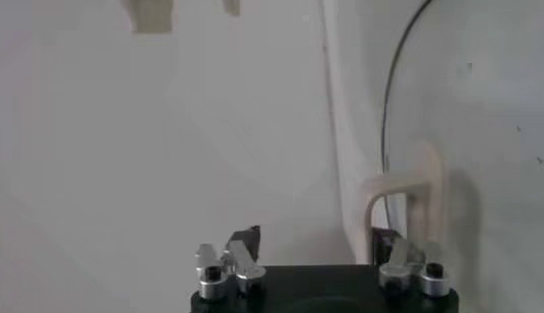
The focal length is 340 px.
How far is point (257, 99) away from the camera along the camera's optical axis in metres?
0.585

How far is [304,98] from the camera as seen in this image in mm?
588

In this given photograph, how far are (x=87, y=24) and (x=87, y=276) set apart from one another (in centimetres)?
46.7

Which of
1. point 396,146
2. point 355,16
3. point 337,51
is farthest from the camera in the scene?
point 337,51

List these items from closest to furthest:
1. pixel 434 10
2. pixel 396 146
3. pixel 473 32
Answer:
pixel 473 32
pixel 434 10
pixel 396 146

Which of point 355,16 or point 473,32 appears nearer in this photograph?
point 473,32

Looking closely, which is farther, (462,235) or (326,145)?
(326,145)

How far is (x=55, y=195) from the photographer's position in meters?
0.624

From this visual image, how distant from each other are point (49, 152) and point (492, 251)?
662mm

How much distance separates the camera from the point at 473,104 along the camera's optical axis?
6.87 inches

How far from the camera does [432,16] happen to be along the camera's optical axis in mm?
204

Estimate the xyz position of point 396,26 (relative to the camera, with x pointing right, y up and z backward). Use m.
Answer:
(0.102, 0.106, -0.266)

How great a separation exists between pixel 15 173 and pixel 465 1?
27.99 inches

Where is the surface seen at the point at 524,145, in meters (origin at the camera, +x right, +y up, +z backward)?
(0.114, 0.005, -0.141)

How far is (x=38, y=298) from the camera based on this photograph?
0.687 m

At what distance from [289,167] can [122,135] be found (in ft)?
0.973

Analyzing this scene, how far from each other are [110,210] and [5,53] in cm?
30.0

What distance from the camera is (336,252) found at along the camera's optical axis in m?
0.679

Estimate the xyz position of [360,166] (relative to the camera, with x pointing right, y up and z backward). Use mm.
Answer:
(120, -13, -446)

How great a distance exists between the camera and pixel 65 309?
69.7cm

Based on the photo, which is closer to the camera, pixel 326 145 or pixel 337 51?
pixel 337 51

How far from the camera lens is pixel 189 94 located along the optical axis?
0.577 meters

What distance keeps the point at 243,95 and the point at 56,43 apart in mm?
302
